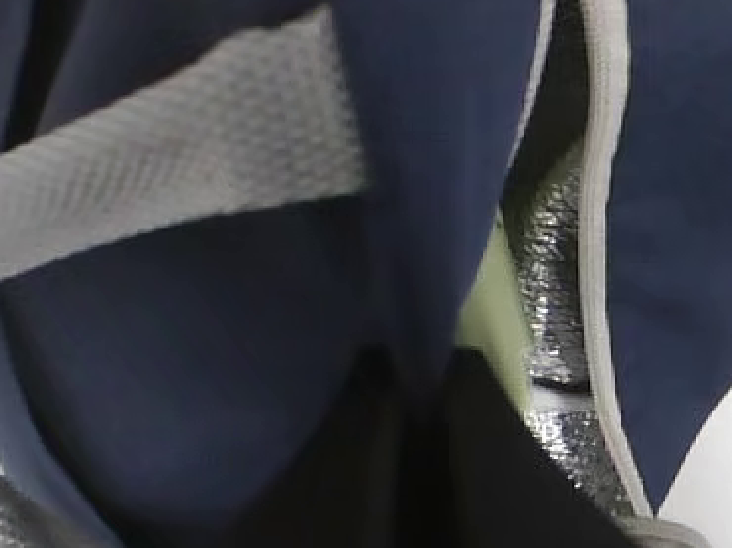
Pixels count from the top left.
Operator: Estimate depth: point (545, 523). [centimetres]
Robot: 8.0 cm
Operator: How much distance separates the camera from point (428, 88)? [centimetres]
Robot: 10.7 cm
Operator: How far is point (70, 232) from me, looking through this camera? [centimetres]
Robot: 11.7 cm
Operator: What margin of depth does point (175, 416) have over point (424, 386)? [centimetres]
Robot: 3.9 cm
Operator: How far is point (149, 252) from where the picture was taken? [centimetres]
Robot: 13.3 cm
